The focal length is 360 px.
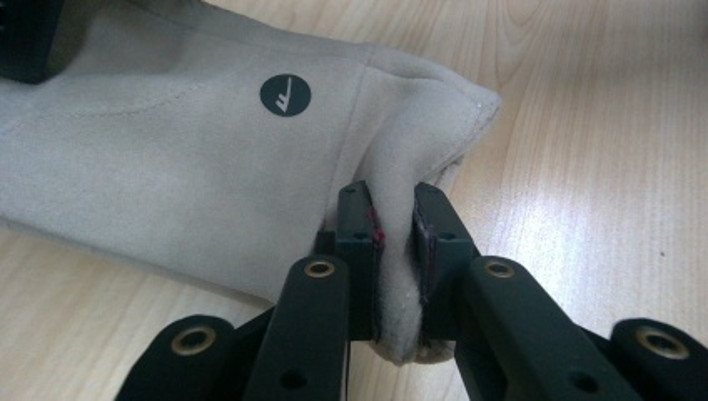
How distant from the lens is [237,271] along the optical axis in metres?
0.143

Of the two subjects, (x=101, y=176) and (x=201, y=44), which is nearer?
(x=101, y=176)

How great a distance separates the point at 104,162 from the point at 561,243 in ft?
0.654

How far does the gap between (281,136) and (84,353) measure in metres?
0.123

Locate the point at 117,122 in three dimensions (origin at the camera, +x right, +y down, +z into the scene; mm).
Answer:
(-108, -36, 164)

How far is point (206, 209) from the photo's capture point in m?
0.150

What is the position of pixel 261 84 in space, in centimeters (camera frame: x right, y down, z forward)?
(-4.4, -5.6, 17.2)

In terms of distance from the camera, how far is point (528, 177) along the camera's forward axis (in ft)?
0.549

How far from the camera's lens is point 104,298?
6.22 inches

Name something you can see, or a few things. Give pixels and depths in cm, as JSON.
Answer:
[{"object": "round dark logo", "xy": [284, 94], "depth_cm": 17.0}]

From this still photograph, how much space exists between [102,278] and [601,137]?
0.241m

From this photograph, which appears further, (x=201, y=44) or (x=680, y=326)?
(x=201, y=44)

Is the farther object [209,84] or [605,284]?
[209,84]

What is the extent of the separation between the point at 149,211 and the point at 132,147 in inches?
1.38

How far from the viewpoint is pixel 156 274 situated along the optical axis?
0.521ft

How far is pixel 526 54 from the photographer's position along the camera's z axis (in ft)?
0.644

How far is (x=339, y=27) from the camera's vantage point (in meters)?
0.214

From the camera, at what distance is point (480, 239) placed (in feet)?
0.516
